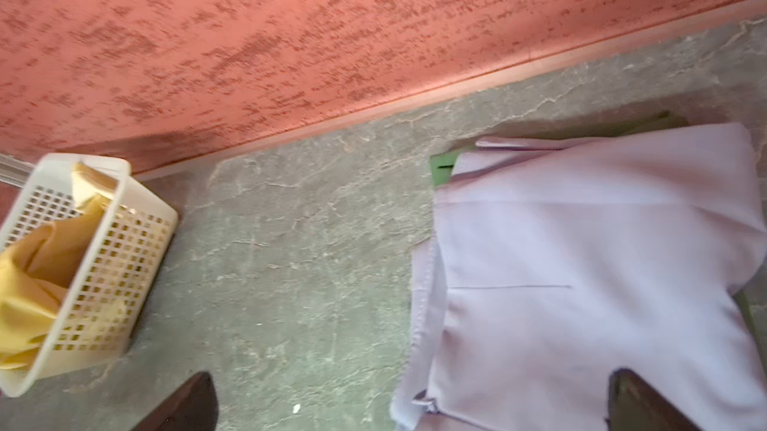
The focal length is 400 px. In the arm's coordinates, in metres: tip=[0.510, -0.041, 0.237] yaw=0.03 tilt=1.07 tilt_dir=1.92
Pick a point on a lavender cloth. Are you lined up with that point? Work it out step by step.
Lavender cloth: at (584, 264)
Where the gripper would land, going straight down: (555, 412)
Gap right in the image: about 0.029 m
Gap up in the image: about 0.071 m
Image right, in the arm's axes = (cos(yaw), sin(yaw)) = (cos(0.03), sin(0.03)) = (1.000, 0.030)
Image up, in the arm's axes = (-sin(yaw), cos(yaw)) = (-0.030, 1.000)
Move = gap right * image right + gap up * image up = 0.029 * (1.000, 0.030) + 0.071 * (-0.030, 1.000) = (0.027, 0.072) m
Target = tip + move = (0.510, -0.041) + (0.027, 0.072) = (0.537, 0.031) m
Distance to move = sqrt(0.027^2 + 0.072^2) = 0.077 m
Lined up (within 0.02 m)? 0.077 >= 0.02, so no
